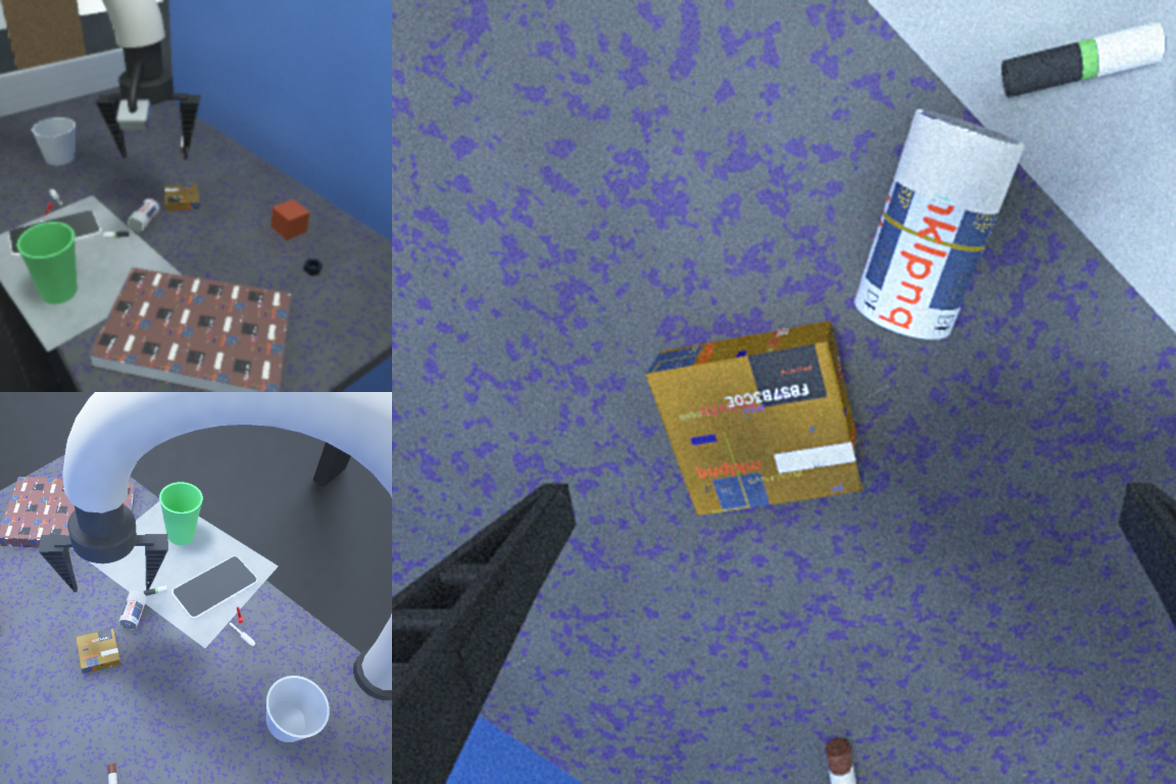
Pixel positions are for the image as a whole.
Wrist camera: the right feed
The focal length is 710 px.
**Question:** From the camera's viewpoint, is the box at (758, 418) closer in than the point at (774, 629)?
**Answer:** yes

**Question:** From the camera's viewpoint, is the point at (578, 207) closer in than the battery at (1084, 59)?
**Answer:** no

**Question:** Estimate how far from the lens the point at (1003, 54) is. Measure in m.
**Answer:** 0.206 meters

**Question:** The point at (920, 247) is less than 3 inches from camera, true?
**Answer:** no

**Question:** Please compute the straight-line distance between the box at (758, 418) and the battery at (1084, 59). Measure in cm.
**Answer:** 14.9 centimeters

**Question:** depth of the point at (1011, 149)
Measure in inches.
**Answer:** 7.5 inches

